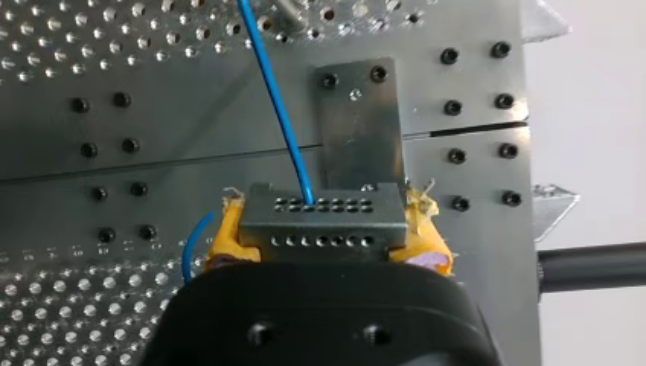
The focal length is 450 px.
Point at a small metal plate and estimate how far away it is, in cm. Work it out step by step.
Position in the image: (358, 121)
Opposite edges: (318, 129), (400, 120)
Size in the image = sqrt((400 - 318)**2 + (129 - 120)**2) = 82 px
Actual size ~ 5.1 cm
Distance = focal length * actual size / size in the image = 450 * 5.1 / 82 = 28.0 cm
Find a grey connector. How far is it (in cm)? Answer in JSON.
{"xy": [322, 218], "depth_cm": 11.9}
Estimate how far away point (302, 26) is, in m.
0.281
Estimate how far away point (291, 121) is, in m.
0.295
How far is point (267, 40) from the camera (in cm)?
28.9
